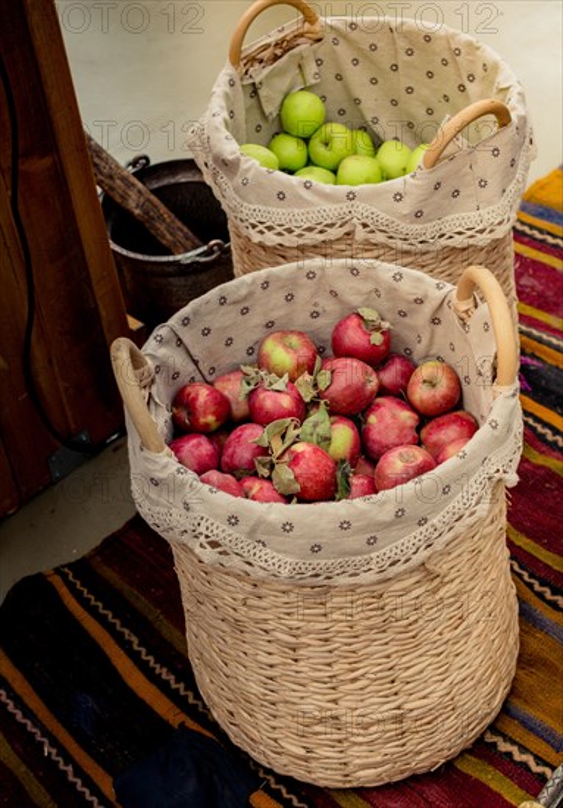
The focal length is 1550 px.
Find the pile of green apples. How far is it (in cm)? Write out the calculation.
Position in the image: (330, 147)
Opposite edges: (244, 143), (416, 168)
Size in the image = √((416 - 244)² + (168 - 143)²) = 174 px
Physical size ≈ 23.4 cm
Depth = focal length × physical size / size in the image = 1550 × 23.4 / 174 = 208.4 cm
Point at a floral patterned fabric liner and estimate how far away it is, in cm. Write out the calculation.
Position in the image: (325, 523)
Opposite edges: (131, 453), (516, 397)
Size in the image = √((516 - 131)² + (453 - 397)²) = 389 px
Physical size ≈ 37.7 cm
Depth = focal length × physical size / size in the image = 1550 × 37.7 / 389 = 150.2 cm
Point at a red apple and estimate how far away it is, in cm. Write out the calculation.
Position in the image: (402, 466)
Opposite edges: (375, 478), (429, 454)
Size in the image = √((429 - 375)² + (478 - 454)²) = 59 px
Physical size ≈ 6.0 cm
Depth = focal length × physical size / size in the image = 1550 × 6.0 / 59 = 157.6 cm
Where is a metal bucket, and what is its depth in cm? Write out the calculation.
Position in the image: (152, 259)
Opposite edges: (158, 323), (178, 160)
Size in the image = √((178 - 158)² + (323 - 160)²) = 164 px
Physical size ≈ 24.2 cm
Depth = focal length × physical size / size in the image = 1550 × 24.2 / 164 = 228.7 cm
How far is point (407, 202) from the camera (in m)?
1.776
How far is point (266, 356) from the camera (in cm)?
174.1
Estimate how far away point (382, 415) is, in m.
1.675
